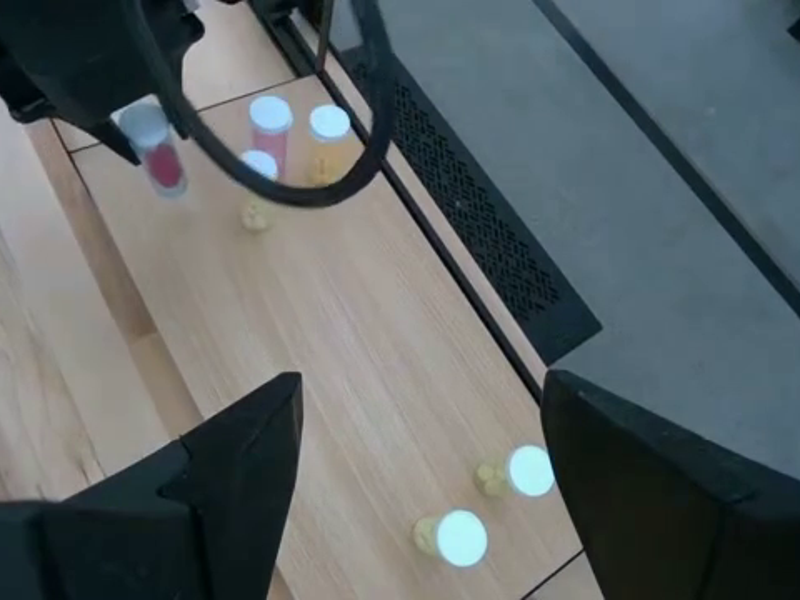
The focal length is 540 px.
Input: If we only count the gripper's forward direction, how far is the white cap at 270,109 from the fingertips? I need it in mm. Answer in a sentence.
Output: Ignoring sideways offset, the white cap at 270,109 is ahead of the fingertips along the tool axis by 273 mm.
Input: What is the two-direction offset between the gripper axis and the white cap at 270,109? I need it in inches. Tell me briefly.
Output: Move 3.2 in left and 2.0 in up.
